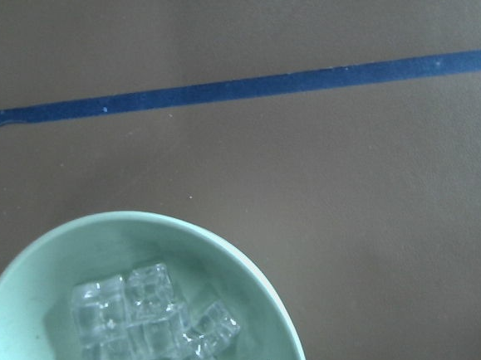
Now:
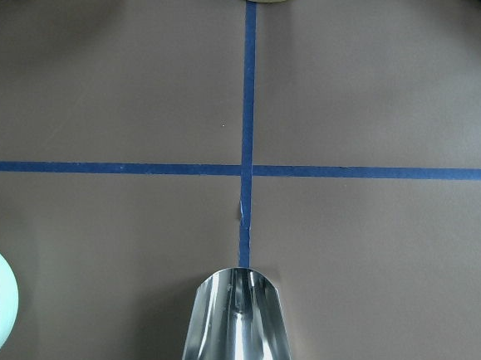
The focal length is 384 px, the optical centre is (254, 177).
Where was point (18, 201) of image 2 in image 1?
[237, 156]
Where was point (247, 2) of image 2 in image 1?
out of view
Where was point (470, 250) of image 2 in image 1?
out of view
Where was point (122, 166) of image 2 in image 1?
[440, 60]
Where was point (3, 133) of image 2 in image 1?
[192, 31]
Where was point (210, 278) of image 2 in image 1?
out of view
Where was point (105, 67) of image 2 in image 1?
out of view
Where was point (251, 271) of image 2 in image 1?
out of view
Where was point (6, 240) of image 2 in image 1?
[222, 230]
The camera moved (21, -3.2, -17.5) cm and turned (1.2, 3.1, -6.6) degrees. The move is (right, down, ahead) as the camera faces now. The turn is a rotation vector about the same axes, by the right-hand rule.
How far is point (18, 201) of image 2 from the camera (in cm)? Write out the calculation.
In image 1: (237, 156)
Lens distortion: small
Without the rotation = (237, 156) rotated by (-1.2, -3.1, 6.6) degrees = (218, 161)
Disparity in x = 218 - 18 = 200 px
Pixels from centre = 218 - 254 = -36 px
Depth = (focal length · move right - pixels from centre · move ahead) / disparity = (384 · 21 - (-36) · (-17.5)) / 200 = (8064 - 630) / 200 = 7434 / 200 = 37.2 cm
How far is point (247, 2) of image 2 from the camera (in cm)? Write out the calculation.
In image 1: out of view, so can't triangulate
Estimated depth ≈ 36.2 cm
